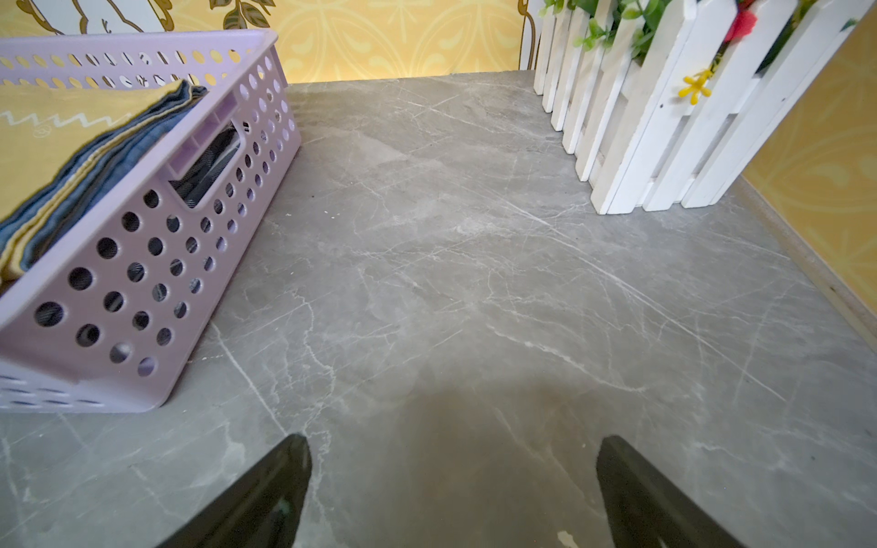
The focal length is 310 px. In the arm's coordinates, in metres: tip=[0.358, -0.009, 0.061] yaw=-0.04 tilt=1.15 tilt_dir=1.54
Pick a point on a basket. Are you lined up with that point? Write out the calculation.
Basket: pixel (89, 355)
Where the gripper would land if lowered vertically: (449, 481)
Gap right in the image ≈ -0.137 m
Gap up in the image ≈ 0.030 m
Image right, in the arm's axes = (cos(yaw), sin(yaw)) = (cos(-0.04), sin(-0.04)) = (0.999, -0.040)
Image up, in the arm's axes = (-sin(yaw), cos(yaw)) = (0.040, 0.999)
Move = gap right × image right + gap up × image up = -0.137 × (0.999, -0.040) + 0.030 × (0.040, 0.999) = (-0.136, 0.035) m
Goal = tip + move = (0.358, -0.009) + (-0.136, 0.035) = (0.222, 0.026) m
Distance to move = √((-0.136)² + 0.035²) = 0.140 m
Lined up (within 0.02 m)? 0.140 ≥ 0.02, so no
